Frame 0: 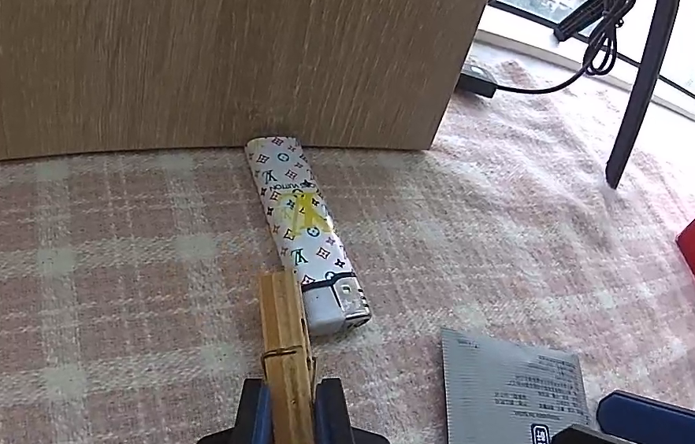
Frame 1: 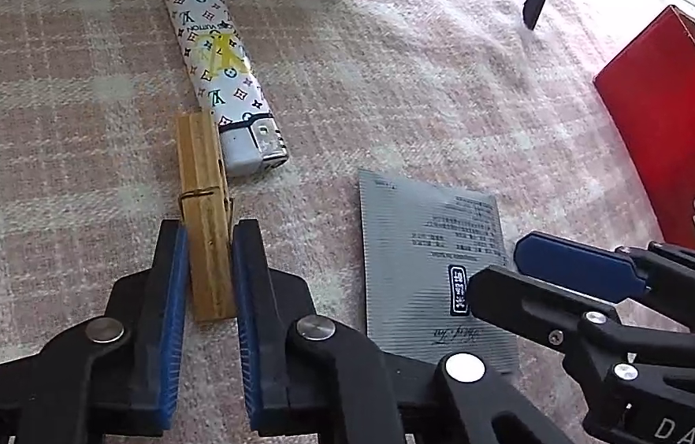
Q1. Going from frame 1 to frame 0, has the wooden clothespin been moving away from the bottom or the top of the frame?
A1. the top

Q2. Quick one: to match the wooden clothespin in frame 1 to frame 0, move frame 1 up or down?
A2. down

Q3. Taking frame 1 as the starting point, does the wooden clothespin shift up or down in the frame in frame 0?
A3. down

